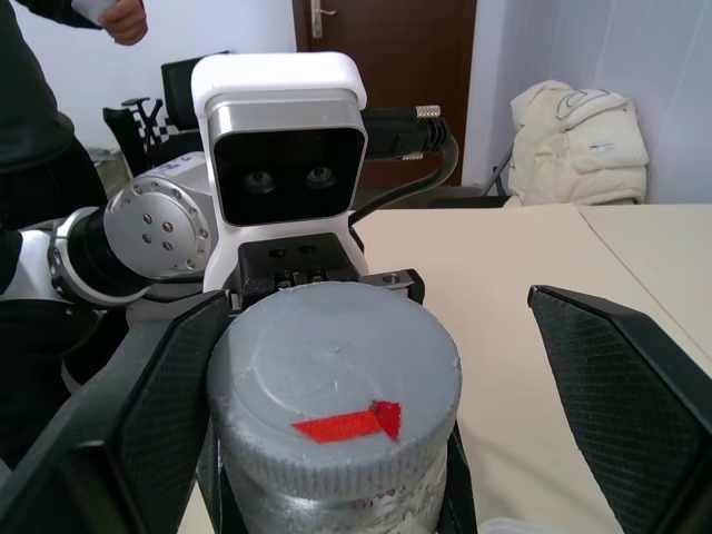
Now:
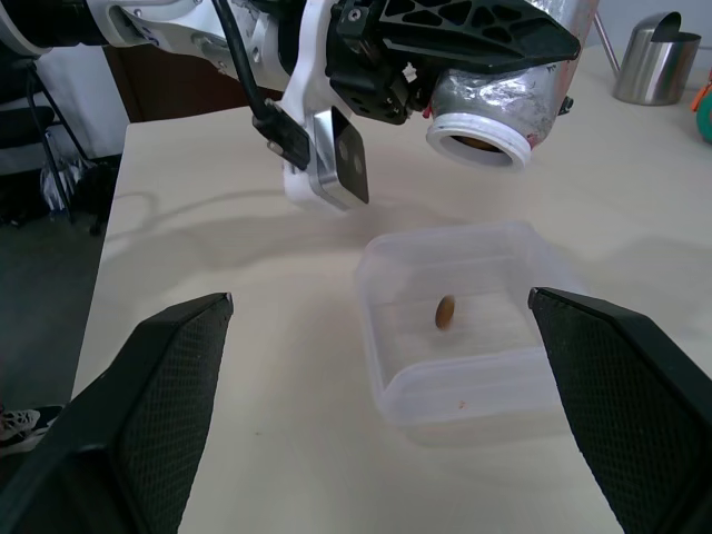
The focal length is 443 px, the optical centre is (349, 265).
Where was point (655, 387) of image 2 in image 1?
on the gripper
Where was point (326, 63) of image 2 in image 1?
moved
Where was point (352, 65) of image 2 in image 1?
moved
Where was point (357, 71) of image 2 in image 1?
moved
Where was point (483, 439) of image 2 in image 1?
out of view
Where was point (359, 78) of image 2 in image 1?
moved
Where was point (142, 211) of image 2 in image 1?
hidden
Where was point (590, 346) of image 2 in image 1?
on the gripper
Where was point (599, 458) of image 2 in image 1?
on the gripper
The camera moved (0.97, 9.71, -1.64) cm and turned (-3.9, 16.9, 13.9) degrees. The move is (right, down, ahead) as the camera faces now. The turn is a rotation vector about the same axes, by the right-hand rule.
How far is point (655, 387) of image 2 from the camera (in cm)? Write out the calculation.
In image 1: it moves with the camera, so can't triangulate
Estimated depth ≈ 6.3 cm
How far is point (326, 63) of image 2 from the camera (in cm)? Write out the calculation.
In image 1: it moved, so can't triangulate
Estimated depth ≈ 19.0 cm
